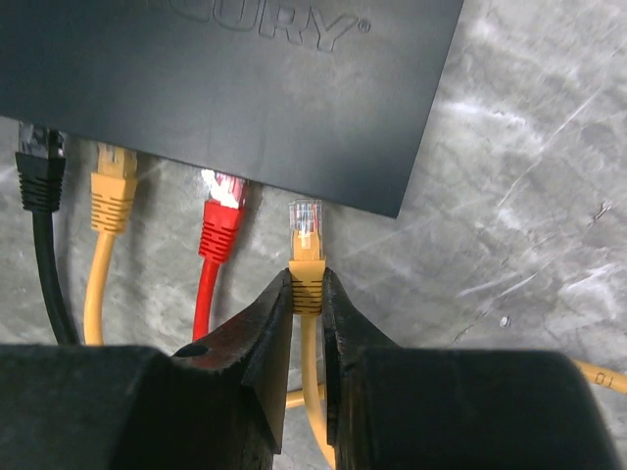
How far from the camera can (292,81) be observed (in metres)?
0.118

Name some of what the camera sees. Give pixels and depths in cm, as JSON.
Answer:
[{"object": "orange plug", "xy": [306, 240], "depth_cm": 13.9}]

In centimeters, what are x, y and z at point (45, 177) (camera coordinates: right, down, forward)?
(-10.1, -2.0, 14.0)

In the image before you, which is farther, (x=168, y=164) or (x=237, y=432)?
(x=168, y=164)

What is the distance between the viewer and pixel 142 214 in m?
0.158

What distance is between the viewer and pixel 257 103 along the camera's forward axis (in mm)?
121

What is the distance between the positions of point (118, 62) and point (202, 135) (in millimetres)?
34

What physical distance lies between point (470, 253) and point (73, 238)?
164mm

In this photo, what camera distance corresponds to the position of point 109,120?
0.125 metres

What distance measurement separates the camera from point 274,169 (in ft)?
0.410

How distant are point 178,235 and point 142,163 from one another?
0.032m

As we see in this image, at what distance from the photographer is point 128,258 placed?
6.40 inches

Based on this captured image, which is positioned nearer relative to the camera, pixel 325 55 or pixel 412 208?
pixel 325 55

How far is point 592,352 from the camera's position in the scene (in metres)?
0.158

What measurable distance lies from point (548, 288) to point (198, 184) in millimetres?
146

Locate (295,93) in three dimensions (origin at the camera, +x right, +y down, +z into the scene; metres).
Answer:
(-0.008, -0.043, 0.119)

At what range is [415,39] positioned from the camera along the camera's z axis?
11.3 cm

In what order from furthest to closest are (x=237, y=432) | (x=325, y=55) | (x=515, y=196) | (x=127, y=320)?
(x=127, y=320) > (x=515, y=196) > (x=325, y=55) > (x=237, y=432)
